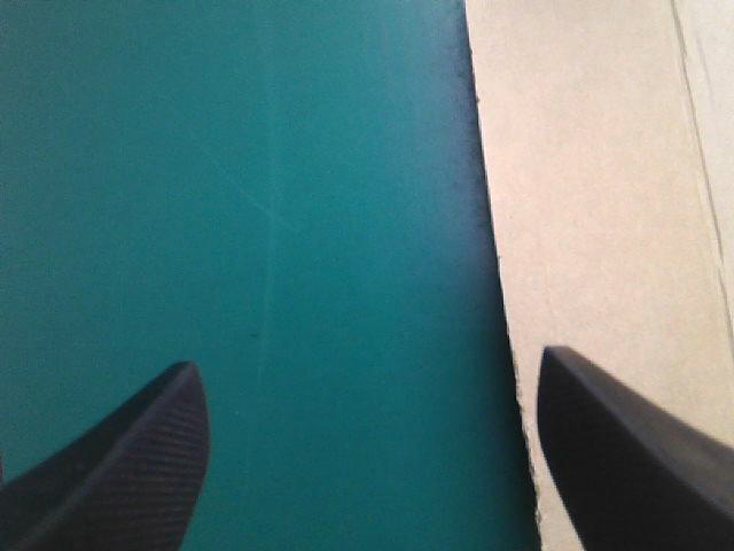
The lateral shift required before the jaws line up with the board located at 596,230 is 109 mm to the right.
The camera's distance to the board located at 596,230 comes out to 266 mm.
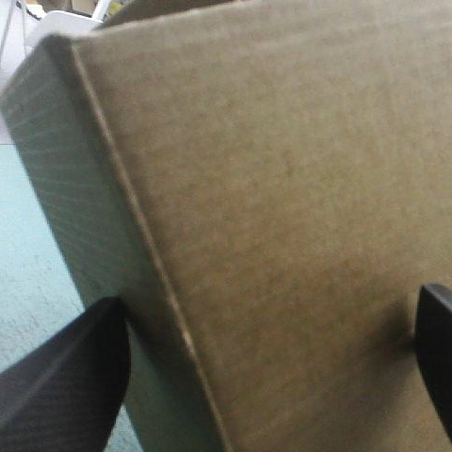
The lateral shift required before the jaws line up with the box located at 288,188 is 3 mm to the right.
The camera's distance to the box located at 288,188 comes out to 99 mm.
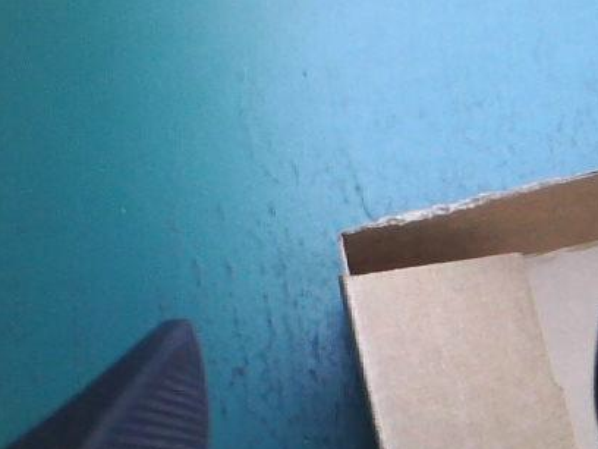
The lateral shift required before the jaws line up with the bare teal-green cover located at 145,77 is 135 mm to the left.
The camera's distance to the bare teal-green cover located at 145,77 comes out to 405 mm.
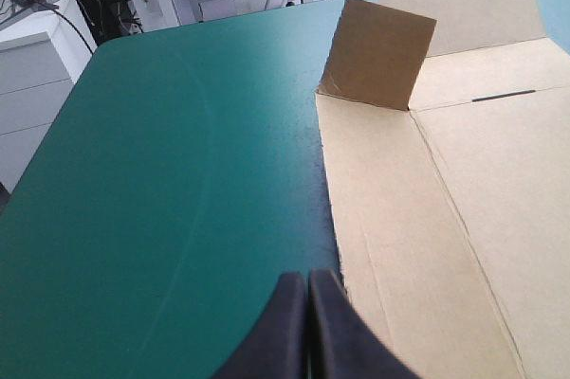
The lateral shift required before the jaws line up with the box located at 474,217 is 130 mm to the right.
The camera's distance to the box located at 474,217 comes out to 350 mm.
